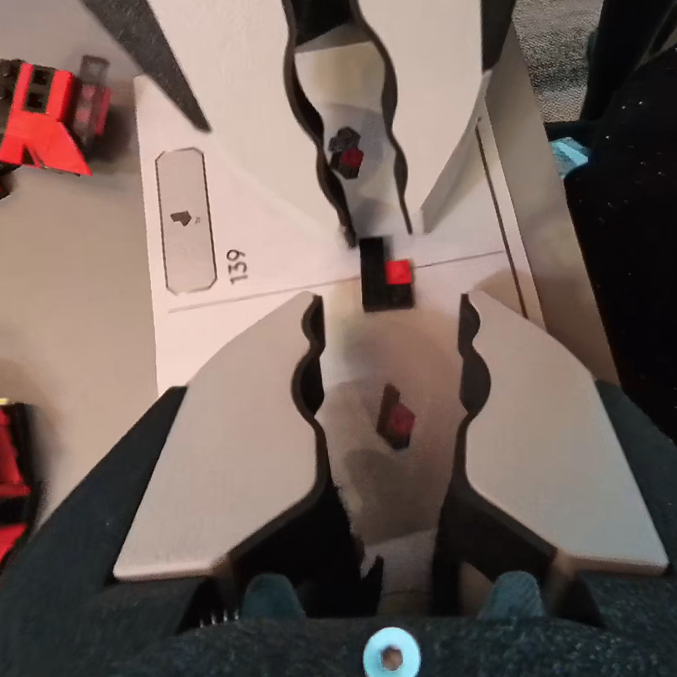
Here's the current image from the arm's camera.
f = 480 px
Input: Please tell me the depth of point (111, 332) as seen from the camera. Report lengths in mm. Reply in plain English.
Output: The distance from the camera to point (111, 332) is 167 mm.
Input: Which is the far one, point (98, 133) or point (553, 380)? Reply in plain English.
Output: Of point (98, 133) and point (553, 380), the camera is farther from point (98, 133).
Input: camera to point (485, 382) distance pls
Report lengths in mm. Reply in plain English.
Output: In camera coordinates, point (485, 382) has a depth of 93 mm.
Input: Less than 300 mm between the lens and point (474, 222)? (Y/N)
Output: Y
Input: I'm checking: point (399, 332) further than 100 mm from the camera? (Y/N)
Output: Y
